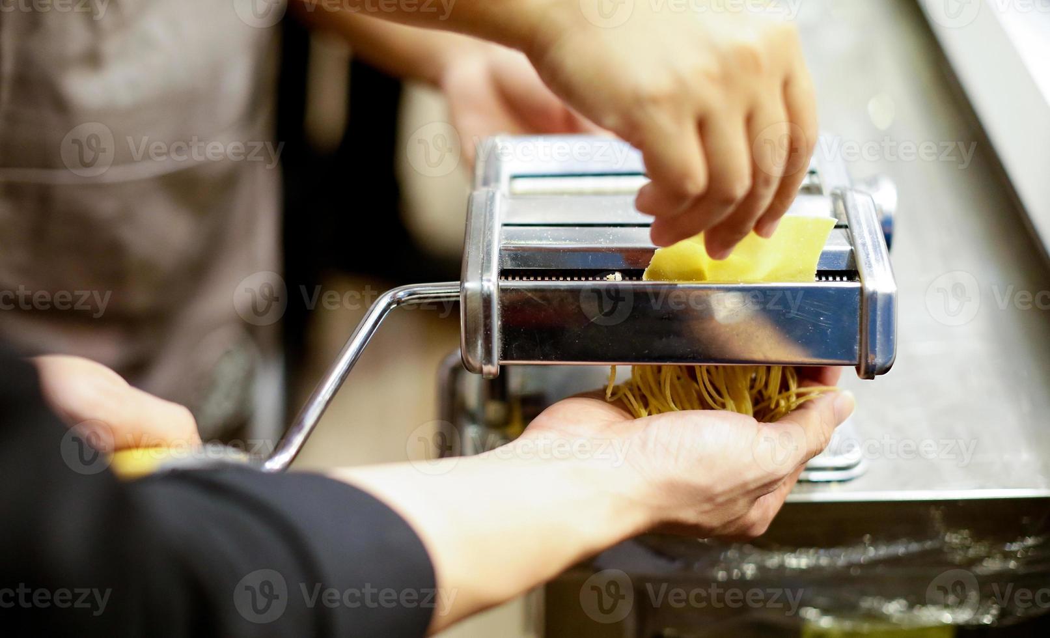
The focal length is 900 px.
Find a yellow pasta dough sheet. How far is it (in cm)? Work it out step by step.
Position in the image: (748, 257)
Edges: (642, 276), (825, 243)
Size in the image = √((825 - 642)² + (276 - 243)²) = 186 px
Actual size ≈ 8.8 cm
Distance from the camera = focal length · actual size / size in the image = 900 · 8.8 / 186 = 42.6 cm
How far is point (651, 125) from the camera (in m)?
0.388
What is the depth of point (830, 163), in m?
0.519
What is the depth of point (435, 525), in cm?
34.8
